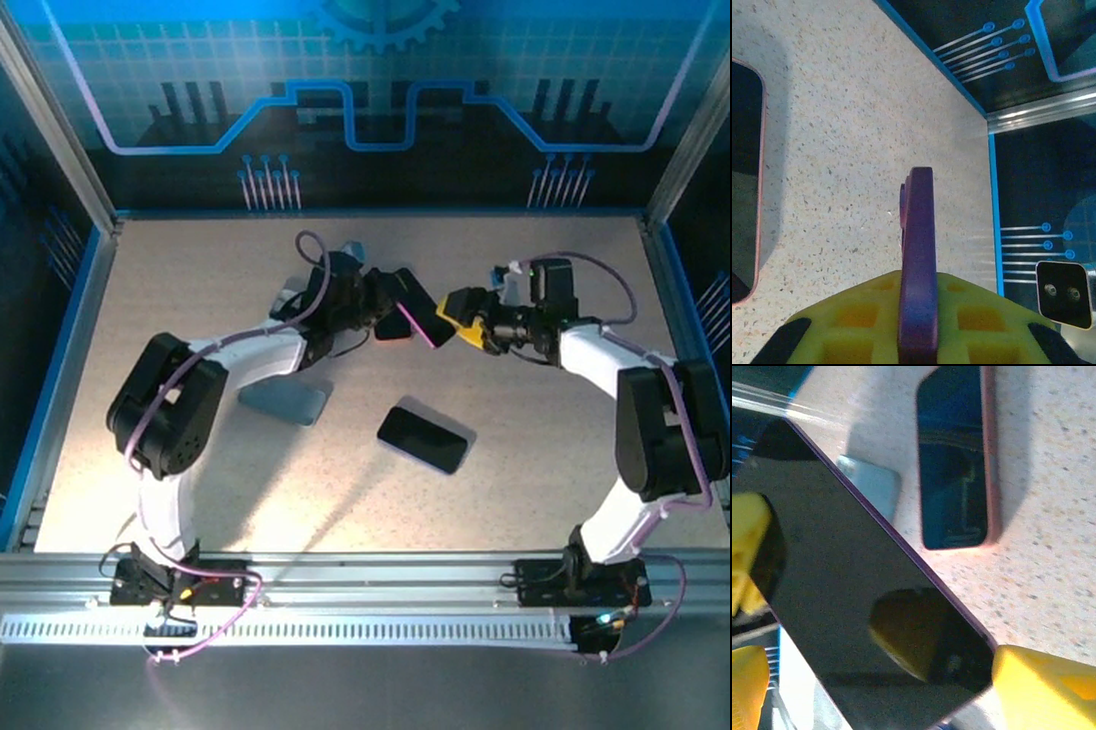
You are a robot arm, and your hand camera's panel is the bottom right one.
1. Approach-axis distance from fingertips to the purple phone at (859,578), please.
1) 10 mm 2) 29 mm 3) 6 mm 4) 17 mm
2)
